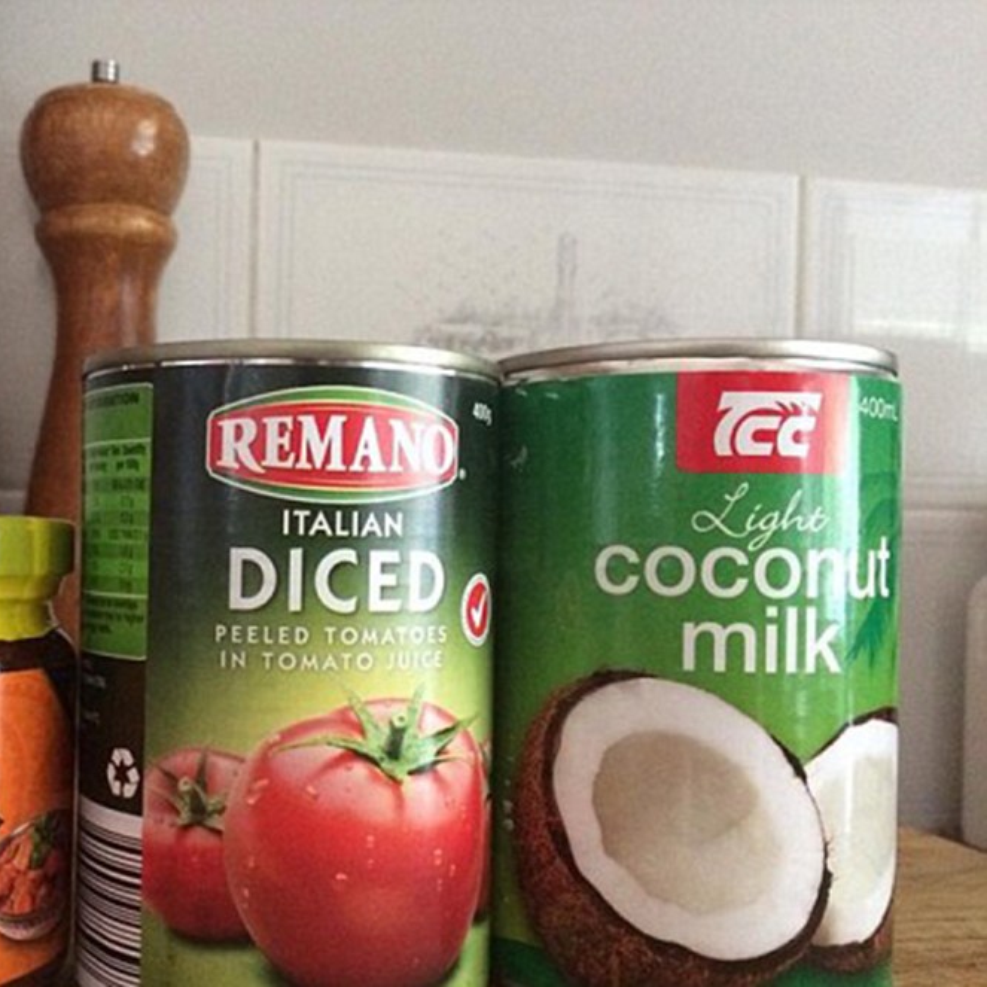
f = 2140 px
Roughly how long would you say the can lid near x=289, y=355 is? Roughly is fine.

It comes to about 7 cm.

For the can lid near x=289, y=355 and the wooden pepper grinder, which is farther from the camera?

The wooden pepper grinder lies farther out.

